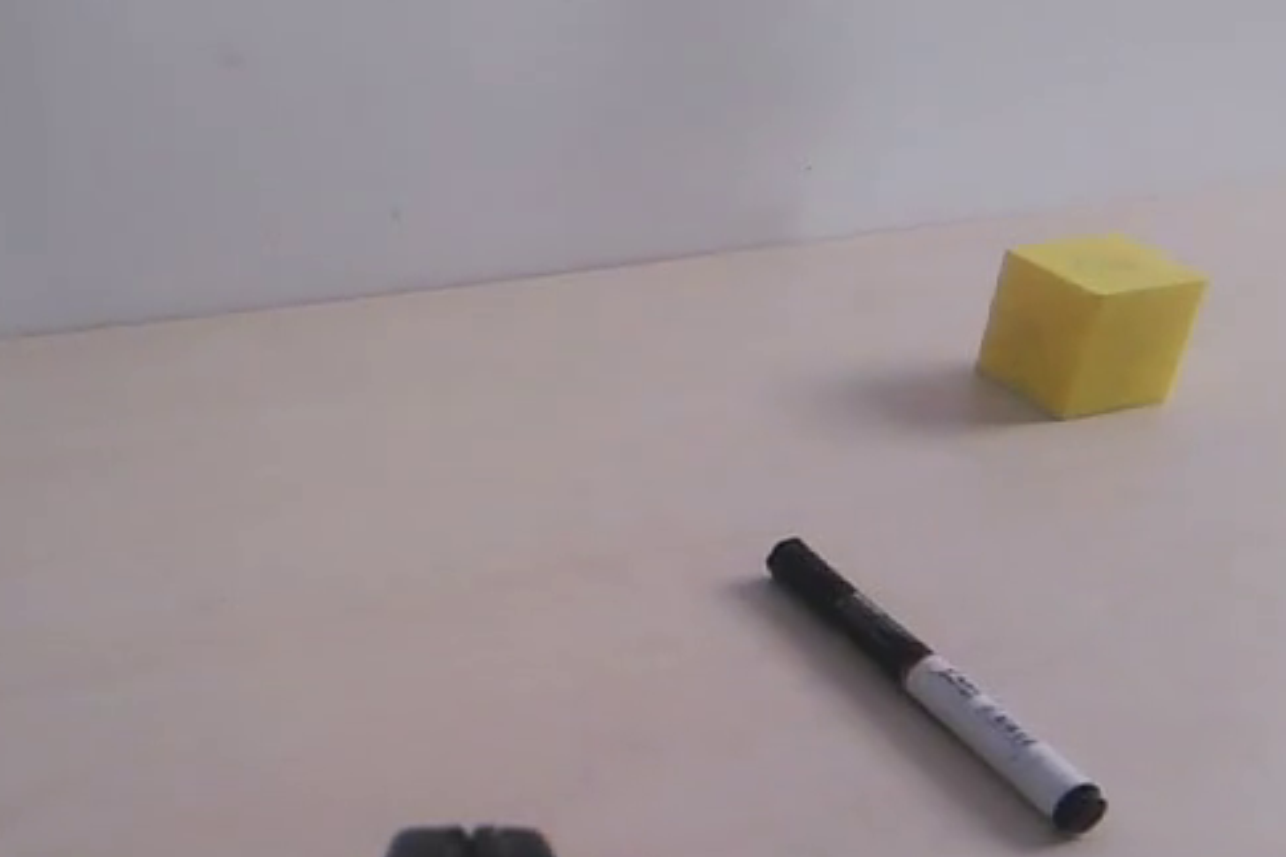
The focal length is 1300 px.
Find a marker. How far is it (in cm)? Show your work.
Pixel: (934, 683)
Opposite edges: (778, 544), (1094, 823)
Apparent size = √((1094 − 778)² + (823 − 544)²) = 422 px
Physical size ≈ 14.4 cm
Distance from the camera = focal length × physical size / apparent size = 1300 × 14.4 / 422 = 44.4 cm
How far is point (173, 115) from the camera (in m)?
0.606
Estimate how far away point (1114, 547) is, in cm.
49.3
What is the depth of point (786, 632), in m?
0.448
